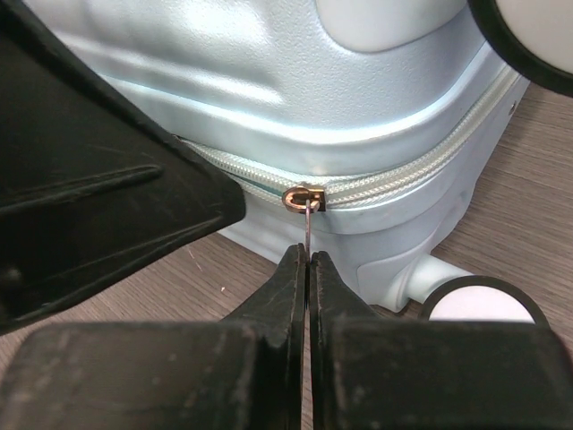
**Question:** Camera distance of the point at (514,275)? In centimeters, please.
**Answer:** approx. 21.6 centimeters

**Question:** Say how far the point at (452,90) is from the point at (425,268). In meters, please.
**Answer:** approx. 0.105 meters

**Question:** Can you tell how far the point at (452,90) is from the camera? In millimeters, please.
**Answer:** approx. 114 millimeters

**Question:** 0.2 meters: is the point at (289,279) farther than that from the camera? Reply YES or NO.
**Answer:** NO

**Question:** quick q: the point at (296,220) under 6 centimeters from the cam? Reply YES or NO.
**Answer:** NO

